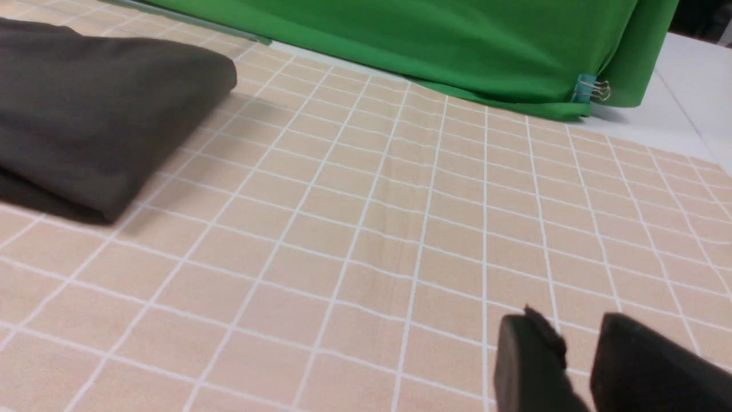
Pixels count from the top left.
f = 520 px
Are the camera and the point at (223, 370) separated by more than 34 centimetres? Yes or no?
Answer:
No
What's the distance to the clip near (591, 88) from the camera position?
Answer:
57.9 centimetres
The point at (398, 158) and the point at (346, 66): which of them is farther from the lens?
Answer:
The point at (346, 66)
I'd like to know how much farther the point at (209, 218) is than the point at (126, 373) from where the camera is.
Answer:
10.3 centimetres
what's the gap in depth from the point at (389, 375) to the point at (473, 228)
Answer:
12.2 centimetres
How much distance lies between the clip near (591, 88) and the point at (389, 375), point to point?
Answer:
45.4 centimetres
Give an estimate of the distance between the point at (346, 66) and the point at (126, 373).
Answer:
47.3 centimetres
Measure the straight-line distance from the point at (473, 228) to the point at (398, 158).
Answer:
10.5 centimetres
